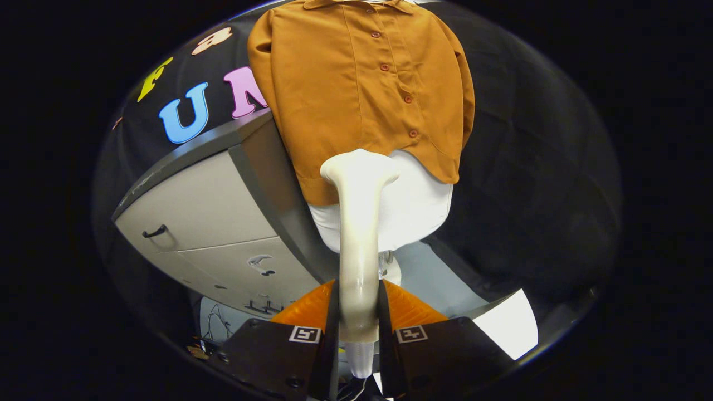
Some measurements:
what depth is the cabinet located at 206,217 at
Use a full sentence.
The picture puts the cabinet located at 206,217 at a depth of 21.5 centimetres.
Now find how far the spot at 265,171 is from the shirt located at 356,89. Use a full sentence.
Taking depth into account, the shirt located at 356,89 and the spot at 265,171 are 21.0 centimetres apart.
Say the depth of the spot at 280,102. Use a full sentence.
From the viewpoint of this photo, the spot at 280,102 is 22.6 centimetres away.
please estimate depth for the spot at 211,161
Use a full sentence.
The z-distance from the camera to the spot at 211,161 is 15.5 centimetres.
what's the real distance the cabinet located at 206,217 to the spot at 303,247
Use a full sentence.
The segment joining the cabinet located at 206,217 and the spot at 303,247 has a length of 20.6 centimetres.
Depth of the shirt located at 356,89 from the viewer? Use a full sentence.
Measured from the camera, the shirt located at 356,89 is 24.1 centimetres away.
